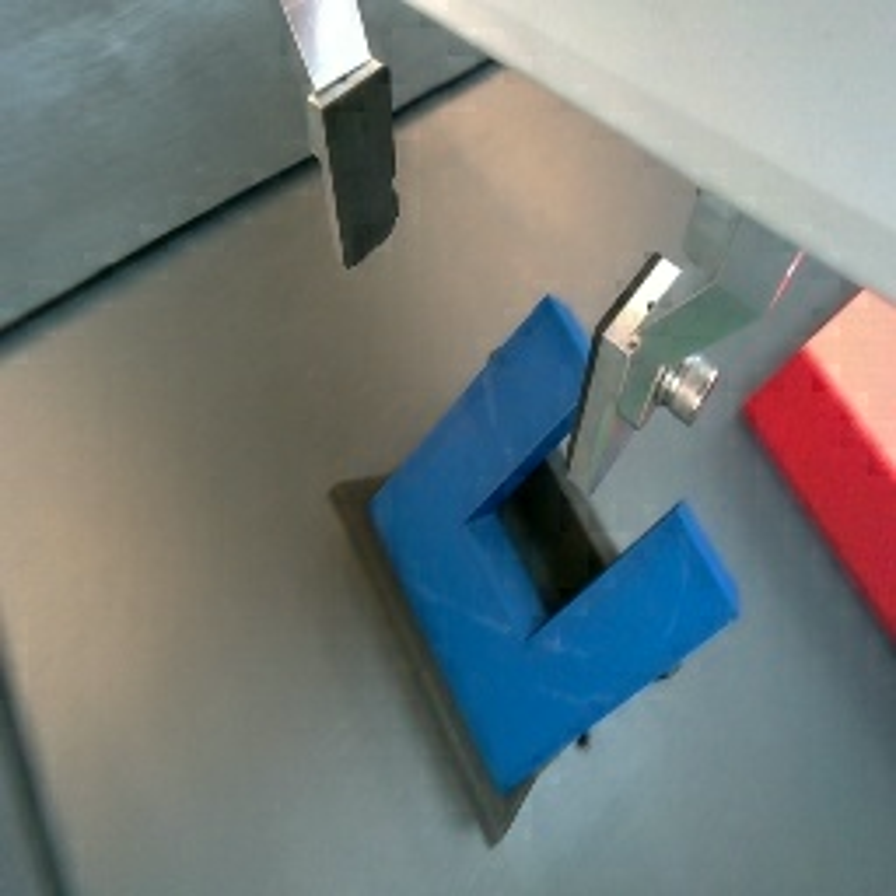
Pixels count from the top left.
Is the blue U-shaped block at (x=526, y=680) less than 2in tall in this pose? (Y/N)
N
